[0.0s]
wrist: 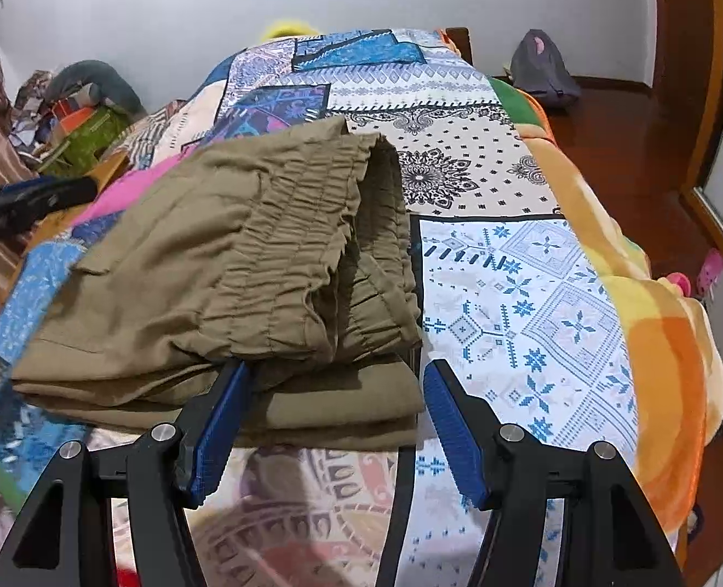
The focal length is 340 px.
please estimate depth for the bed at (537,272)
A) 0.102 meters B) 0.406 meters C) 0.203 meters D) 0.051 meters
C
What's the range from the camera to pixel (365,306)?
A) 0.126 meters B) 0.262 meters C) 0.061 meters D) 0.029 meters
A
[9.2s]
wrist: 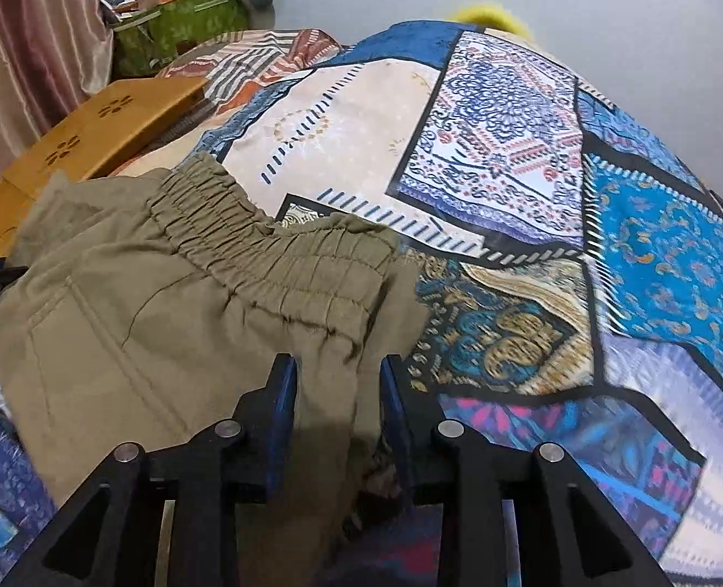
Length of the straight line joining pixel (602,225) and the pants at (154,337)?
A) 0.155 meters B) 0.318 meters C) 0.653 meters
B
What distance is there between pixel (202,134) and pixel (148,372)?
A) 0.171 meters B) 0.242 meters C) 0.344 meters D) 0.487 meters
C
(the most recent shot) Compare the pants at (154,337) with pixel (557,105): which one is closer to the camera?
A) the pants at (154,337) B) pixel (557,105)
A
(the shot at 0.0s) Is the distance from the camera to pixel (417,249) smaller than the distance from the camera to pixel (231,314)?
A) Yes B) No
B
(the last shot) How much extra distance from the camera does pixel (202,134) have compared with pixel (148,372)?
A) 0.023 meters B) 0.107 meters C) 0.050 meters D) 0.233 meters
D
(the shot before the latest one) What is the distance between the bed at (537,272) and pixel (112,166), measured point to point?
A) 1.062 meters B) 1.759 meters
A
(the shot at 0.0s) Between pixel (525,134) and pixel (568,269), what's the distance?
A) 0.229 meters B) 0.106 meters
A
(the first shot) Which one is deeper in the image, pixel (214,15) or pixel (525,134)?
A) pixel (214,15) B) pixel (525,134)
A
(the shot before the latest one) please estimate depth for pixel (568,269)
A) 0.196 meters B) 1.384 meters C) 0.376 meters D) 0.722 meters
A
